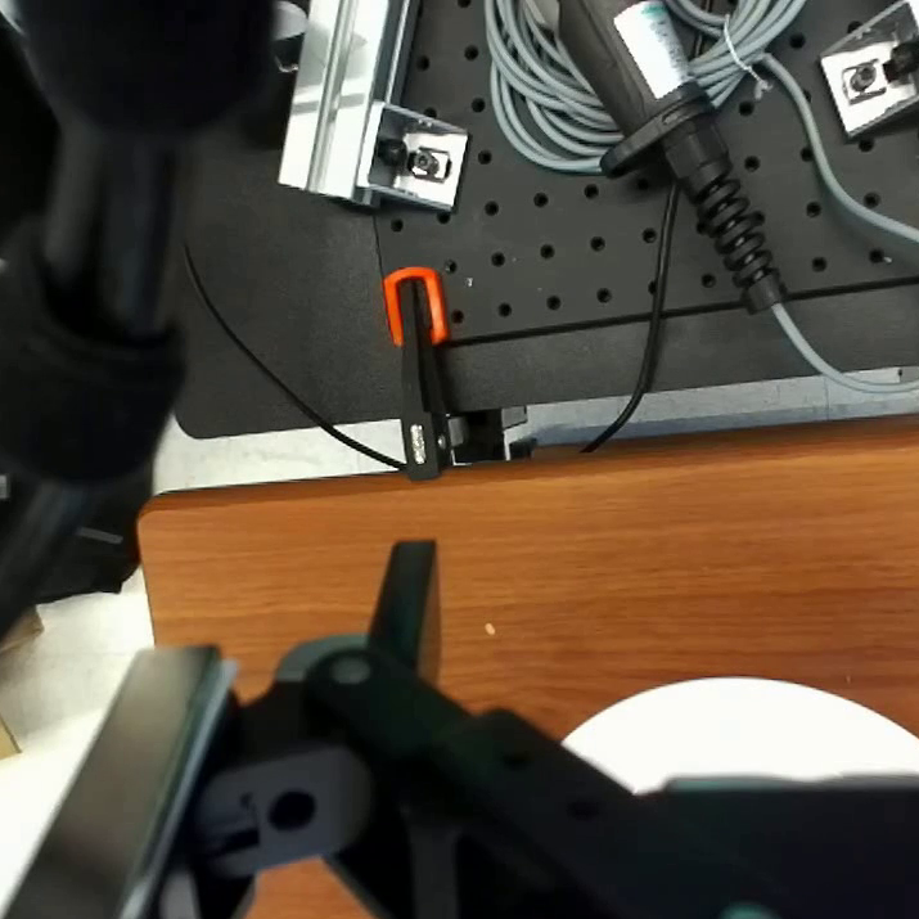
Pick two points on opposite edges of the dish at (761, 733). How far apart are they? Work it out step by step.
True size ≈ 13.5 cm
Edges: (567, 736), (907, 730)
Apparent size = √((907 − 567)² + (736 − 730)²) = 340 px
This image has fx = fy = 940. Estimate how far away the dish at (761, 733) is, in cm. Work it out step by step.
Distance from the camera = focal length × true size ÷ apparent size = 940 × 13.5 ÷ 340 = 37.3 cm
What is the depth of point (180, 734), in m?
0.100
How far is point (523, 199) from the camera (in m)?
0.484
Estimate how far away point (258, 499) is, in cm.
50.7
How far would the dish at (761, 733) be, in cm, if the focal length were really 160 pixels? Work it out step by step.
Distance from the camera = focal length × true size ÷ apparent size = 160 × 13.5 ÷ 340 = 6.4 cm
